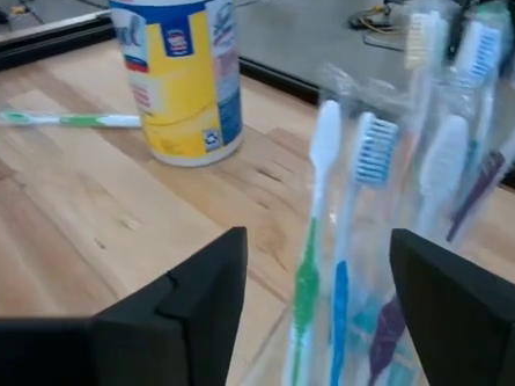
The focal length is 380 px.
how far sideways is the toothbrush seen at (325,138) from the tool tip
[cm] 0.8 cm right.
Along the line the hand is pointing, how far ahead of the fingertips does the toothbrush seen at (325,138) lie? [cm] 7.1 cm.
